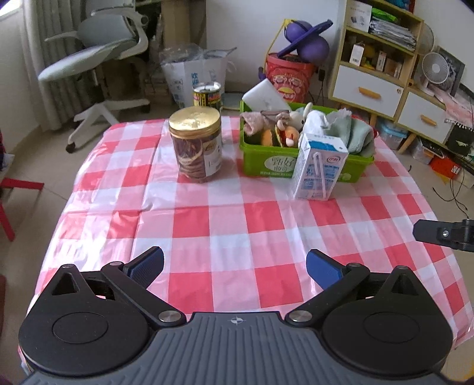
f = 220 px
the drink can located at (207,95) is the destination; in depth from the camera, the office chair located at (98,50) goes closer
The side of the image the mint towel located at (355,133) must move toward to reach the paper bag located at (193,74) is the left.
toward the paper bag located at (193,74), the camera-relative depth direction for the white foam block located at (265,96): farther
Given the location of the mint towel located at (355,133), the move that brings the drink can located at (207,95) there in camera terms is 10 inches right, 3 inches down and 1 inch back.
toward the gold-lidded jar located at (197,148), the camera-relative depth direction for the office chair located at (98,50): closer
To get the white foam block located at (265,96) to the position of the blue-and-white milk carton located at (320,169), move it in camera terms 2 inches right, 7 inches down and 5 inches back.
